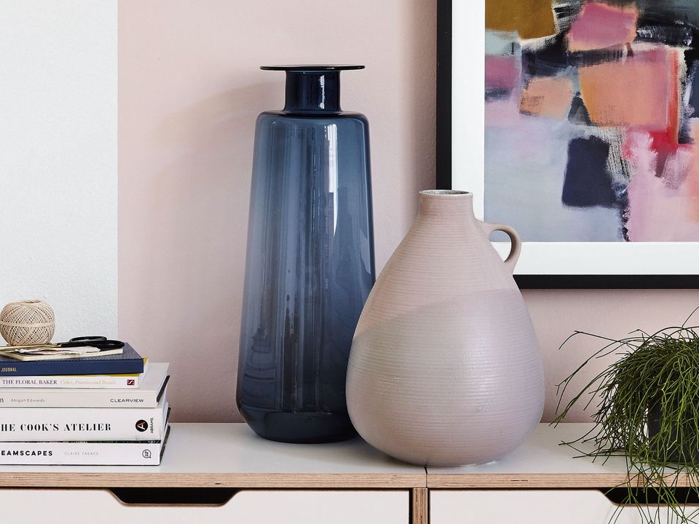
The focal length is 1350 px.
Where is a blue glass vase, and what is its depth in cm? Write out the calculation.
Position in the image: (306, 261)
Edges: (292, 440), (320, 65)
Size in pixels = sqrt((320 - 292)^2 + (440 - 65)^2) = 376 px
True size ≈ 46.4 cm
Depth = focal length * true size / size in pixels = 1350 * 46.4 / 376 = 166.6 cm
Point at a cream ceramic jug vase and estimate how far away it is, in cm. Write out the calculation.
Position in the image: (445, 345)
Edges: (440, 464), (451, 192)
Size in pixels = sqrt((451 - 440)^2 + (464 - 192)^2) = 272 px
True size ≈ 31.2 cm
Depth = focal length * true size / size in pixels = 1350 * 31.2 / 272 = 154.9 cm
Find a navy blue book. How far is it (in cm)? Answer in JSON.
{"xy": [51, 367], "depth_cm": 160.1}
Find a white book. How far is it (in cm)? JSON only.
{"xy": [44, 452], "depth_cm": 158.4}
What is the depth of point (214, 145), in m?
1.803
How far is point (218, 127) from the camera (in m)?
1.802
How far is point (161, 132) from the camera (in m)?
1.800
